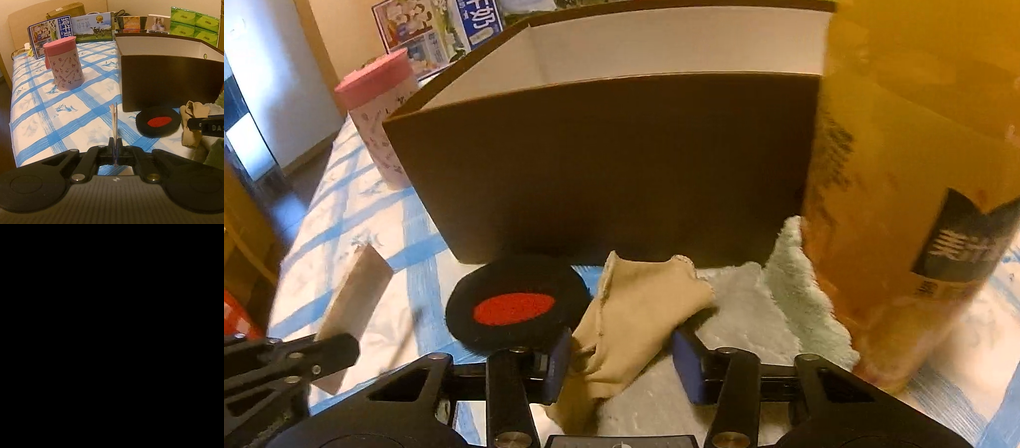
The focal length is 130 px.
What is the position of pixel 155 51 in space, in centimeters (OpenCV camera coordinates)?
(15.2, -21.2, 40.1)

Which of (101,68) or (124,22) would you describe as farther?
(124,22)

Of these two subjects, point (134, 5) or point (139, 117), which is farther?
point (134, 5)

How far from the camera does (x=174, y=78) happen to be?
0.206 metres

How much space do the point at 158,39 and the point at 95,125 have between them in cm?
35.2

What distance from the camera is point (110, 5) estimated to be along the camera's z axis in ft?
4.504

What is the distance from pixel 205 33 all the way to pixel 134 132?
628mm

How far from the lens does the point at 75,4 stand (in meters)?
1.038

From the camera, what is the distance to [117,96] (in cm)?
30.4

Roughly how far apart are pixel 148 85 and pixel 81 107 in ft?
0.505

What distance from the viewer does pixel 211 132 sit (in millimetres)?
124

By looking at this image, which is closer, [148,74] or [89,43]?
[148,74]

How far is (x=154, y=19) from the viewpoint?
540mm

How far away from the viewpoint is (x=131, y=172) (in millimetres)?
170

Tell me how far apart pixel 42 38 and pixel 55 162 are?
0.798 meters

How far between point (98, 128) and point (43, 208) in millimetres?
201

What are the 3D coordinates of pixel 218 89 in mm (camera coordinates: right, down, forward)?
(244, -50, 217)

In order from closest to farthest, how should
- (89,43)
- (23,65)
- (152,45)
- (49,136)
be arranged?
(49,136), (152,45), (23,65), (89,43)

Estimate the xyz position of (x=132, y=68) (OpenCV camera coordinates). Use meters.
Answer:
(0.033, -0.069, 0.197)

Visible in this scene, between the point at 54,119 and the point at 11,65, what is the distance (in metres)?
1.486

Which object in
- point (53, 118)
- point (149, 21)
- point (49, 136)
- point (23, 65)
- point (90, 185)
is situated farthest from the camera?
point (23, 65)

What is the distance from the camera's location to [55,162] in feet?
0.251

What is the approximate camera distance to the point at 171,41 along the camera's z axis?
1.209 feet
